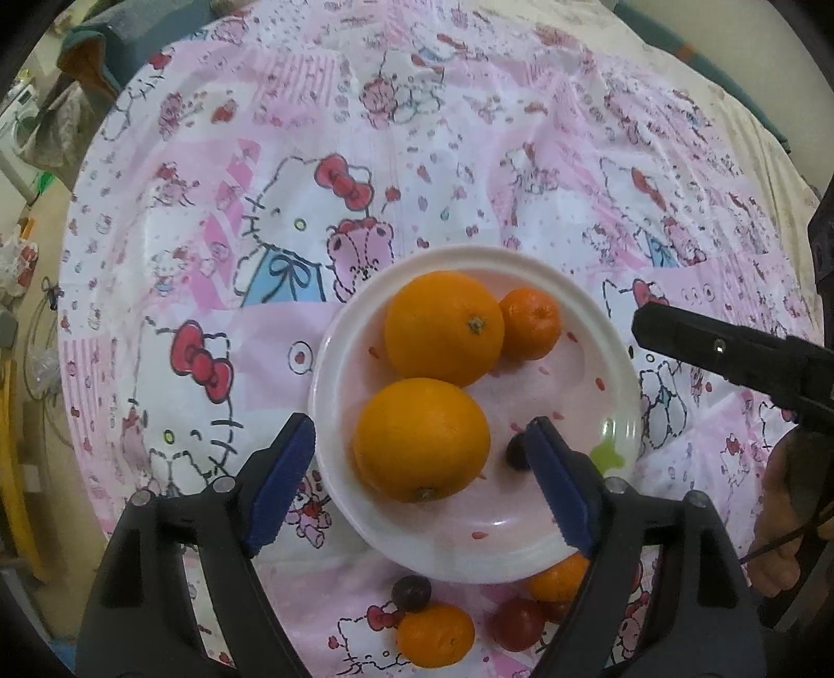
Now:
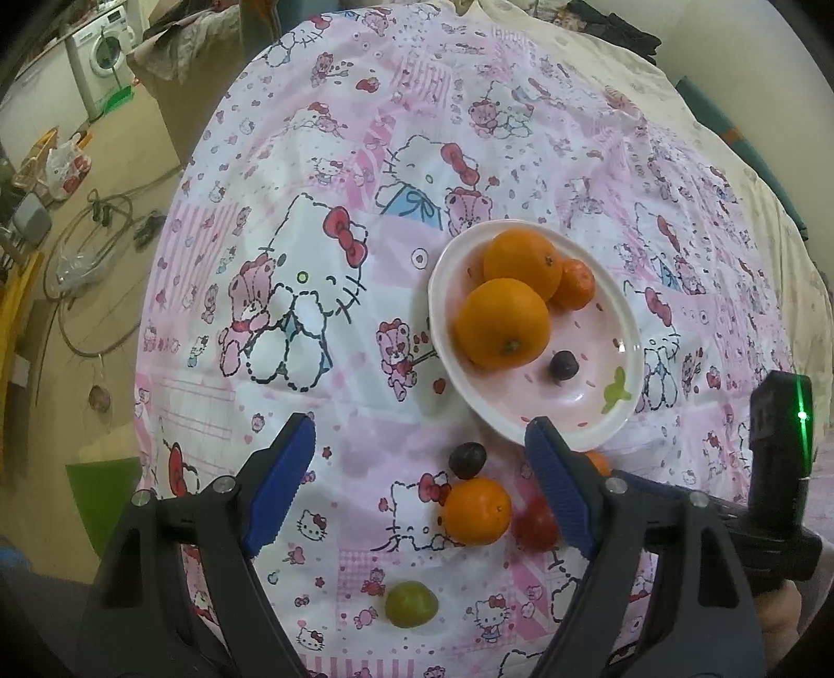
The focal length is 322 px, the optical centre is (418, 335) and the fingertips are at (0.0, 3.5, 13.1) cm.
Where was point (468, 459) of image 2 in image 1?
[411, 596]
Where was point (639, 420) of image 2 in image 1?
[639, 470]
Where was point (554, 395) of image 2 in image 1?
[520, 485]
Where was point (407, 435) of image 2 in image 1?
[339, 577]
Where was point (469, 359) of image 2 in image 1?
[387, 495]
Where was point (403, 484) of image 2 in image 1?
[349, 619]
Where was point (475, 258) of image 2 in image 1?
[376, 332]
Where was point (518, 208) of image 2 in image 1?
[435, 223]
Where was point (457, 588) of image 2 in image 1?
out of view
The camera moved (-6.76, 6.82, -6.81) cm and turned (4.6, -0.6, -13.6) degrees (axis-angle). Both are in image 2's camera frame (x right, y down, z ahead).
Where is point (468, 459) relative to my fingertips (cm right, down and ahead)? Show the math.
In image 1: (411, 596)
Lens distortion: too large to triangulate
Depth by eye: about 18.4 cm
Right of the camera: about 3.0 cm
Down from the camera: about 7.6 cm
From the fingertips = (right, down, depth) - fingertips = (3.0, 7.6, 18.4) - (0.0, 3.5, 13.1) = (3.0, 4.1, 5.3) cm
Would the fingertips close on that exact spot? no
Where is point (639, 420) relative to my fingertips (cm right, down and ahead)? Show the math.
In image 1: (639, 470)
Lens distortion: too large to triangulate
Depth by eye: about 23.2 cm
Right of the camera: about 19.9 cm
Down from the camera: about 7.7 cm
From the fingertips = (right, down, depth) - fingertips = (19.9, 7.7, 23.2) - (0.0, 3.5, 13.1) = (19.9, 4.2, 10.1) cm
Would the fingertips close on that exact spot? no
